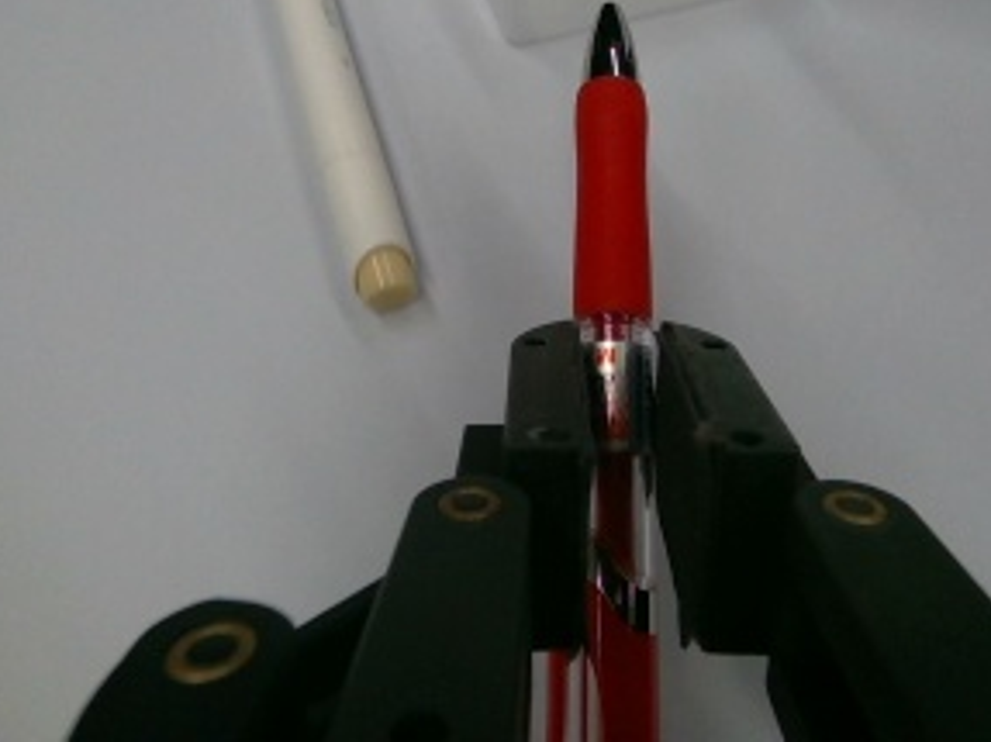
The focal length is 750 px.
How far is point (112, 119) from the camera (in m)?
0.154
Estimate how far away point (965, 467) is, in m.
0.139
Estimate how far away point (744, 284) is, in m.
0.150
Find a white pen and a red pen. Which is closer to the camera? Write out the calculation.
White pen: at (319, 60), depth ~ 15.2 cm
Red pen: at (616, 678), depth ~ 8.3 cm
Comparison: 8.3 < 15.2
Closer to the camera: red pen
